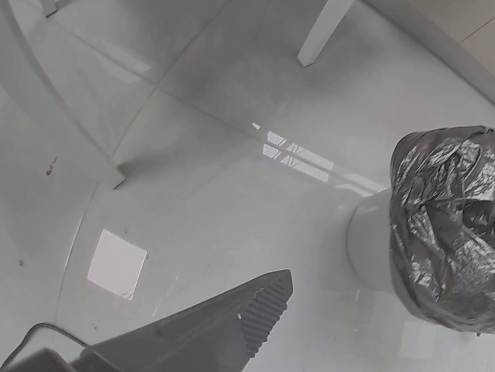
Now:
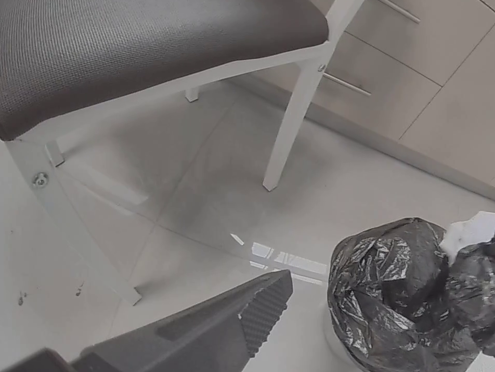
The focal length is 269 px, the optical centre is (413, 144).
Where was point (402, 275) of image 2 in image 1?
[488, 196]
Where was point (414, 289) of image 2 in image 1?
[494, 216]
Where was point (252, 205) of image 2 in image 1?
[281, 80]
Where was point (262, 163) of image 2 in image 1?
[299, 34]
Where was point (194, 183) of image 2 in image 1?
[211, 44]
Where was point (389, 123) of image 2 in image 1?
[456, 19]
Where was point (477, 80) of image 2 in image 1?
out of view
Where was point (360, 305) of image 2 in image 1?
[435, 227]
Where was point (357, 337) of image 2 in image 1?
[426, 272]
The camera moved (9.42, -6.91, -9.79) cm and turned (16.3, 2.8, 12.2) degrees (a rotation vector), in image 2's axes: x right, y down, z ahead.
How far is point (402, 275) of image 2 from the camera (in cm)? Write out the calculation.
Match in image 1: (488, 196)
Lens distortion: too large to triangulate
Estimated depth ≈ 34.1 cm
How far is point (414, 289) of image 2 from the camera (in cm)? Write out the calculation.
Match in image 1: (494, 216)
Lens distortion: too large to triangulate
Estimated depth ≈ 34.9 cm
